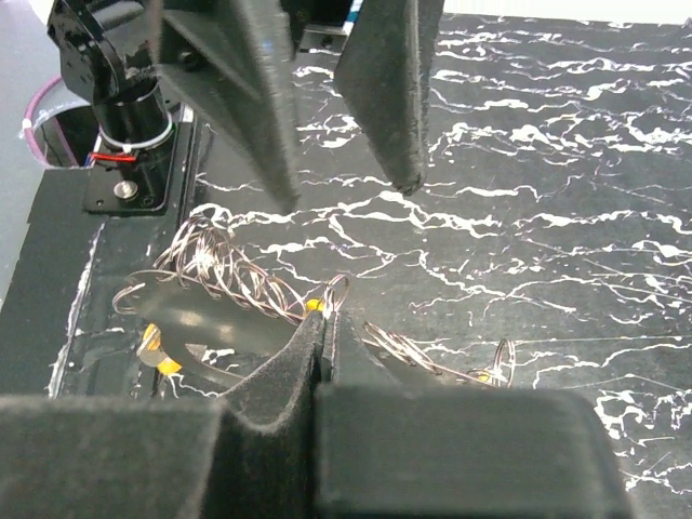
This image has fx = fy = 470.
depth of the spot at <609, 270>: 422 millimeters
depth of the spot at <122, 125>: 414 millimeters
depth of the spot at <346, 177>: 460 millimeters
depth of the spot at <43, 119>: 471 millimeters
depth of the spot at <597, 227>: 451 millimeters
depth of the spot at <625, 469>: 321 millimeters
